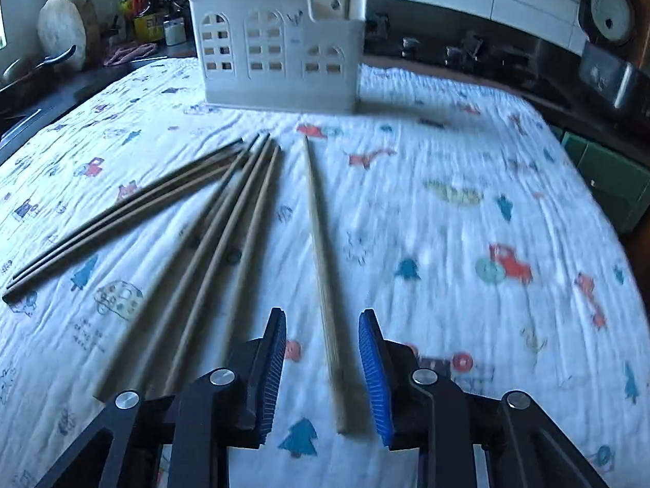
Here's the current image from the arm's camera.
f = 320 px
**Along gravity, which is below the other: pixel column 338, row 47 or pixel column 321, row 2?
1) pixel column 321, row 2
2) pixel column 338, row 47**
2)

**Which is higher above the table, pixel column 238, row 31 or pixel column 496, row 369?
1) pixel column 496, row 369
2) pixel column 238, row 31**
2)

